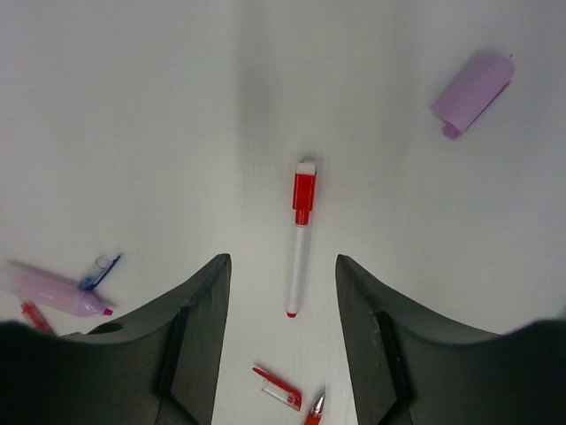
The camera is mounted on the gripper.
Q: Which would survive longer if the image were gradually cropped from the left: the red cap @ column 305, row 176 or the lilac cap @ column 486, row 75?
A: The lilac cap
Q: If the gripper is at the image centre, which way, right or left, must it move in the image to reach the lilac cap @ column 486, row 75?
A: Right
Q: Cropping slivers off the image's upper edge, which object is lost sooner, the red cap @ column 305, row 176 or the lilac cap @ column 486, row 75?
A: The lilac cap
